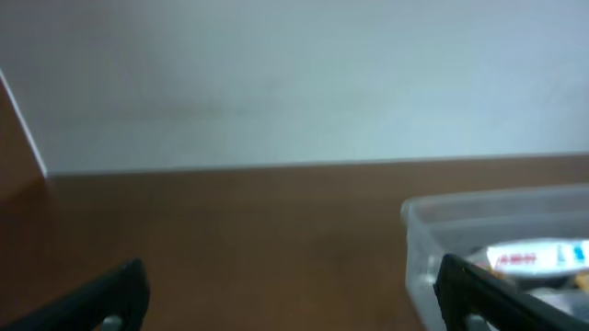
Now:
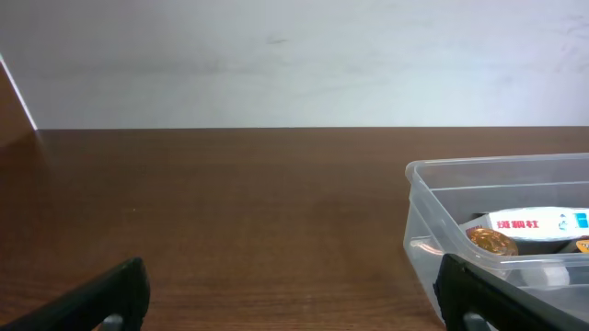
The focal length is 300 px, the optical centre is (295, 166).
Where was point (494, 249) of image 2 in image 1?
hidden
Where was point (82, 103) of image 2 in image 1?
[90, 147]
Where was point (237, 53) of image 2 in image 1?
[238, 97]
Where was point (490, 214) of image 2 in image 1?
[489, 247]
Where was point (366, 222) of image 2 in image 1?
[367, 259]
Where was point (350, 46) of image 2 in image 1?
[345, 86]
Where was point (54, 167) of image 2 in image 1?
[61, 212]
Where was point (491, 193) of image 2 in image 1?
[489, 227]
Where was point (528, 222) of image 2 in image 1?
[526, 255]
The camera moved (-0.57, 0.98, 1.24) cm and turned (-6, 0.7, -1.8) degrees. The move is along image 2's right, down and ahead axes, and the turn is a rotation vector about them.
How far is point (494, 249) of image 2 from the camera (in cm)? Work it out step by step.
In image 1: hidden, so can't triangulate
Depth ≈ 25.4 cm
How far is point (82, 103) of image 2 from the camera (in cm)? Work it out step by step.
In image 1: (90, 147)
Lens distortion: small
Without the rotation = (90, 147) rotated by (6, -0.7, 1.8) degrees = (83, 108)
Disparity in y = 108 − 103 = 5 px, too small to triangulate
Depth ≈ 59.8 cm
